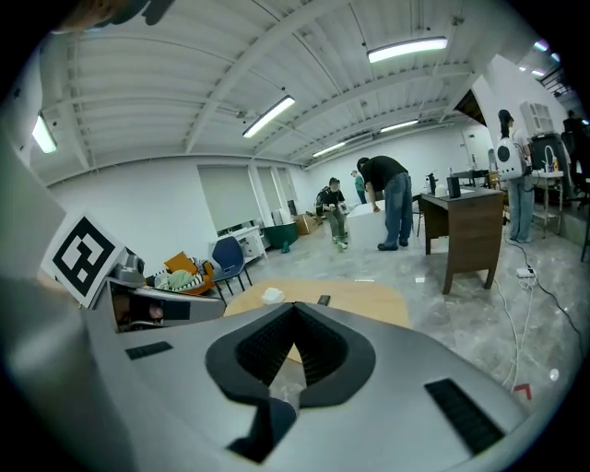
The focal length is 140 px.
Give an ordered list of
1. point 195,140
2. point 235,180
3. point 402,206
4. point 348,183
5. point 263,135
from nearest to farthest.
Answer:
point 402,206 < point 195,140 < point 263,135 < point 235,180 < point 348,183

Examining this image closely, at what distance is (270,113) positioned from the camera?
1830 mm

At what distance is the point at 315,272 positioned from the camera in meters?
1.896

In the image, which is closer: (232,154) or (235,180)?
(232,154)

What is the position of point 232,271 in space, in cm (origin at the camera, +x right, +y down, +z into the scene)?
(-75.0, 46.2, 159.7)

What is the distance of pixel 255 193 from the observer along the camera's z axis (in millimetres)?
4057

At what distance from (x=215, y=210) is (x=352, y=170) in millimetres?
4855

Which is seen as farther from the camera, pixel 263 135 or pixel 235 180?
pixel 235 180

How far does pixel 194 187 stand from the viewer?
2.470 meters

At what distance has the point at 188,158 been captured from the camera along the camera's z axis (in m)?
2.333

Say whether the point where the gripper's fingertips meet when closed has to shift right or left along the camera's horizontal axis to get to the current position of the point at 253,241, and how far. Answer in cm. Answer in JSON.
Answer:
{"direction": "left", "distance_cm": 84.5}

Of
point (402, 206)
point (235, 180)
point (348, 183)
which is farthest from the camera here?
point (348, 183)

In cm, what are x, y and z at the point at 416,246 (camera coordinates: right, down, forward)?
(171.9, 17.6, 156.5)

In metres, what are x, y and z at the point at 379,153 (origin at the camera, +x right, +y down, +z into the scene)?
(3.055, -2.876, 4.064)

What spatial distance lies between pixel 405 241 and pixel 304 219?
9.905 feet

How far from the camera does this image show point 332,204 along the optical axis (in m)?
2.665

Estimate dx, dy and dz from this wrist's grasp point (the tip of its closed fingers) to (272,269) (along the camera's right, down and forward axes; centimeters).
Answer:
(-37.5, 58.9, 232.9)

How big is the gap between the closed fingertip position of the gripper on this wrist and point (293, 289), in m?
0.776

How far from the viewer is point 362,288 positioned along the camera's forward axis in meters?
0.636

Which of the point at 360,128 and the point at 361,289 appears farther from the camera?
the point at 360,128

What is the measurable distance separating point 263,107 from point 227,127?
84.4 centimetres

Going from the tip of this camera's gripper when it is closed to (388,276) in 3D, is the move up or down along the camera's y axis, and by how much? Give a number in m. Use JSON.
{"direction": "down", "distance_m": 0.392}

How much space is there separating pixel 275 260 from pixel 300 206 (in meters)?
3.050

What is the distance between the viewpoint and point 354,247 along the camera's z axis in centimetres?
222.3

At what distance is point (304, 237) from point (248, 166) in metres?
2.765

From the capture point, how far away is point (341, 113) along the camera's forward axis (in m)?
2.697

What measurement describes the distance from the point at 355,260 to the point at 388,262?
1.514 feet
